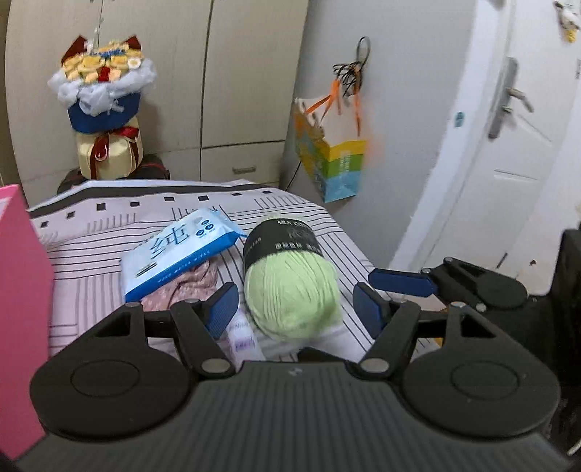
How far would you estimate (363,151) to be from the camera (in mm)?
647

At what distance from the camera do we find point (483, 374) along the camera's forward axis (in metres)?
0.047

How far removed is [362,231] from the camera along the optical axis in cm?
75.2

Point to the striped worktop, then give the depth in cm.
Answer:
[108, 225], 29.5 cm

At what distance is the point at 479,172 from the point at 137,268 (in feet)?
2.415

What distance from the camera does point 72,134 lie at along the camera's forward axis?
0.607 m

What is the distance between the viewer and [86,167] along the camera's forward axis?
54.5cm

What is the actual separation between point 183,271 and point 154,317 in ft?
0.452

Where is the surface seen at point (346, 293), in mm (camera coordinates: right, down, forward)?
(59, 77, 286)

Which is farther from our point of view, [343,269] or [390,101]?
[390,101]

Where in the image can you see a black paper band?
(283, 237)

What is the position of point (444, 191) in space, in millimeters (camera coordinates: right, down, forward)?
(357, -75, 567)

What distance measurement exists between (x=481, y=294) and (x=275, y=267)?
0.153m

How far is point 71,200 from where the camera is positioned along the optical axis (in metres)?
0.318

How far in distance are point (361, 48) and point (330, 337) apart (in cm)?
72.9

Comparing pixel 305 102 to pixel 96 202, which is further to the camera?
pixel 305 102

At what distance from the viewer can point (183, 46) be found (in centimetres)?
65.8

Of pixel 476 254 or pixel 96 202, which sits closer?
pixel 96 202

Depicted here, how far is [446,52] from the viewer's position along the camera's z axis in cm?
40.7
